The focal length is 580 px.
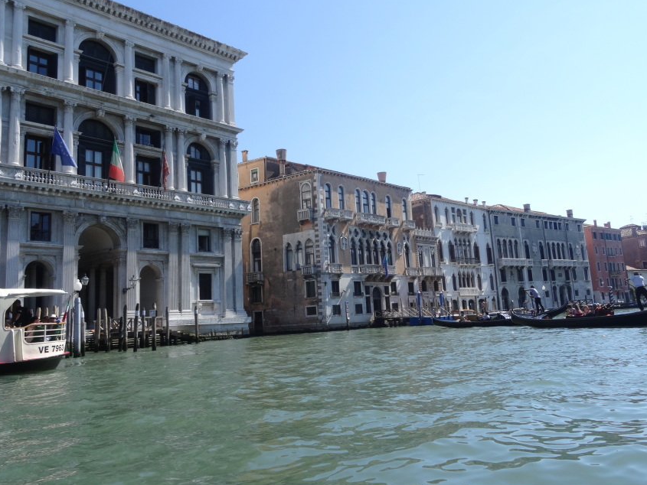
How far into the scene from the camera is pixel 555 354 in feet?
43.4

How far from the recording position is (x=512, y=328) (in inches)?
1062

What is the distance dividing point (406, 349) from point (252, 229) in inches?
879

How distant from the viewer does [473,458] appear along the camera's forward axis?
510 centimetres

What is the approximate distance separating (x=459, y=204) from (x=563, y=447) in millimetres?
42854

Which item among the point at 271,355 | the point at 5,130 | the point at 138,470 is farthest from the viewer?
the point at 5,130

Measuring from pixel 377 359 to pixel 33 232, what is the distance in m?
15.3

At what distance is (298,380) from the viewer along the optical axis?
1091 cm

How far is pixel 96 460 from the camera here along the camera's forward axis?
5.66 m

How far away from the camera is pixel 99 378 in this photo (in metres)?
12.7

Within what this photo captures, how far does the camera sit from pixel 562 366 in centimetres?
1080

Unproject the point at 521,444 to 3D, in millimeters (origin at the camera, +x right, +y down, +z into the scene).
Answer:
(1854, 1883, 5427)

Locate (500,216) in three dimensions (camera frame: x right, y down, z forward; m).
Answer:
(15.48, -2.25, 50.25)

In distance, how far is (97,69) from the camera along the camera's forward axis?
26.0 meters

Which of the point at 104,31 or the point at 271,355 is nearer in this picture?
the point at 271,355

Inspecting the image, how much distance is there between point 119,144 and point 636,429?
955 inches

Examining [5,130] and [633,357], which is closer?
[633,357]

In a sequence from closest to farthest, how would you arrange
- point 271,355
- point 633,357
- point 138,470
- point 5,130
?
point 138,470 < point 633,357 < point 271,355 < point 5,130

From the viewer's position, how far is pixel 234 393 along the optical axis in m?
9.61

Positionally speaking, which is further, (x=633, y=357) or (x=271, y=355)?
(x=271, y=355)

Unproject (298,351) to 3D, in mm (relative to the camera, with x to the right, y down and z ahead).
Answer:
(-799, 3463, 18543)

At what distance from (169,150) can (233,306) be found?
26.9ft

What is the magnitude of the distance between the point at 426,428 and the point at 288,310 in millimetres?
29371
